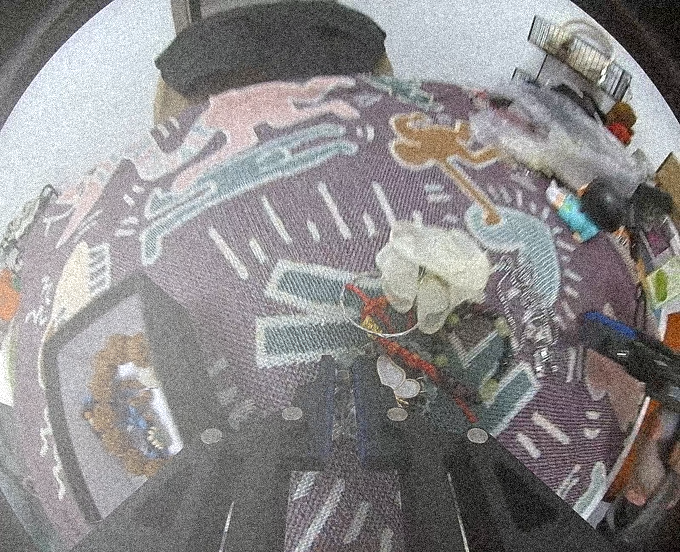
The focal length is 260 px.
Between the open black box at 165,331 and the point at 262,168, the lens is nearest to the open black box at 165,331.
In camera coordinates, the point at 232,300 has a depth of 160 millimeters.
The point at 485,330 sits 161 millimeters from the camera.
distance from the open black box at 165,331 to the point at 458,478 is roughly 138 millimeters
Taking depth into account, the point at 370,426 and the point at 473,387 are 102 millimeters apart.
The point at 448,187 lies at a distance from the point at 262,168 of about 174 millimeters.
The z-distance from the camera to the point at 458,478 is 59 millimeters.
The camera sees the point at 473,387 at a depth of 144 millimeters.
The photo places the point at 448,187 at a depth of 217 millimeters.
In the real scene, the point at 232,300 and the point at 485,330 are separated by 172 millimeters, point to point.
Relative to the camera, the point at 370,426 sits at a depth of 75 millimeters.
